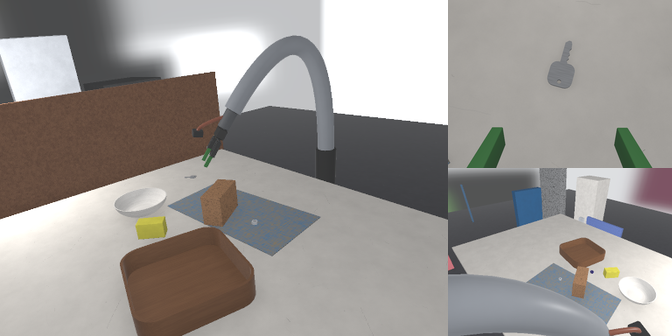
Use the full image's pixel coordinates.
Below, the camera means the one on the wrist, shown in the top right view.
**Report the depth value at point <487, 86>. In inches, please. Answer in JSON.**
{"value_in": 6.8}

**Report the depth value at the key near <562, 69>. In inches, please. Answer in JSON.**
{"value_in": 6.8}

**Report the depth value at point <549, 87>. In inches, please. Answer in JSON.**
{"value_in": 6.8}

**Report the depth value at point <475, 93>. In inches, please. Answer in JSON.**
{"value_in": 6.7}

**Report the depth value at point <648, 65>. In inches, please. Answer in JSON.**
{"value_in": 7.1}

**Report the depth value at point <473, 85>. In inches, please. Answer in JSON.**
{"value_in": 6.8}

